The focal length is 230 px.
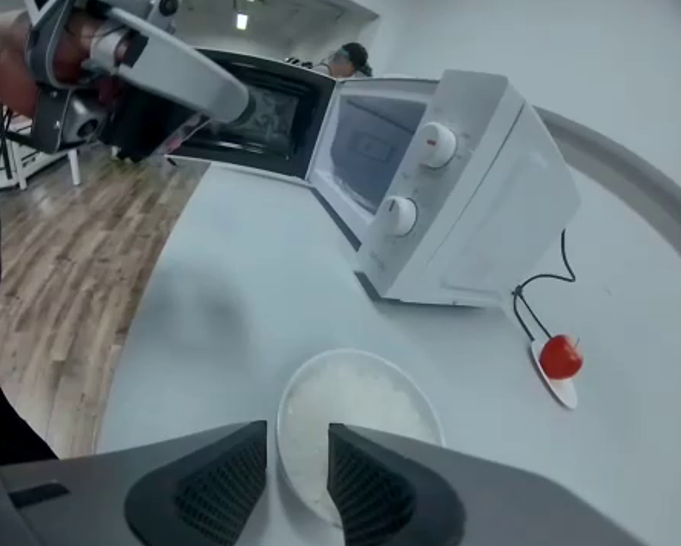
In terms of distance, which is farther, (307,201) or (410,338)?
(307,201)

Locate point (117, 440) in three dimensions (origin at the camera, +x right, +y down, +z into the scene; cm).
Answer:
(-12.6, 9.2, 7.3)

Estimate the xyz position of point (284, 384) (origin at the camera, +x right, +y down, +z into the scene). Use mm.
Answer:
(-41, 83, 156)

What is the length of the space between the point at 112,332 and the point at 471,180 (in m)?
1.268

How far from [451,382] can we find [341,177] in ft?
1.593

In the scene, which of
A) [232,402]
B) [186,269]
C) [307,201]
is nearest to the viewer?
[232,402]

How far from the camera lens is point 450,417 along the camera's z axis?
0.192m

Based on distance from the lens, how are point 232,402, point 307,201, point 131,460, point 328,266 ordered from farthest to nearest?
point 307,201 > point 328,266 > point 232,402 > point 131,460

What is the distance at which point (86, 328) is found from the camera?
2.128ft

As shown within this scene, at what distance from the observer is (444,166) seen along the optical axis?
0.665 ft

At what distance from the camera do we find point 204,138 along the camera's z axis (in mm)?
442

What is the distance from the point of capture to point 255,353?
16.6 cm

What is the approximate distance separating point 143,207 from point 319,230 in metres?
1.997

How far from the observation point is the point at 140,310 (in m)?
0.147

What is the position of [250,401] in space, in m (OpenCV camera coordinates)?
(-0.060, 0.086, 0.134)

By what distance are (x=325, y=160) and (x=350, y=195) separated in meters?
0.161

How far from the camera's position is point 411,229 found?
23.5 centimetres

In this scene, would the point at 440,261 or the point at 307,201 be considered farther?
the point at 307,201

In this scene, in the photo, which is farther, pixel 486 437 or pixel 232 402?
pixel 486 437

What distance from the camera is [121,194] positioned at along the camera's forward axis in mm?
1566

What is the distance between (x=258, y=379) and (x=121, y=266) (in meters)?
1.470

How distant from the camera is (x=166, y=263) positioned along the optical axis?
200mm

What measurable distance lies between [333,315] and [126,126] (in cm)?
25.0
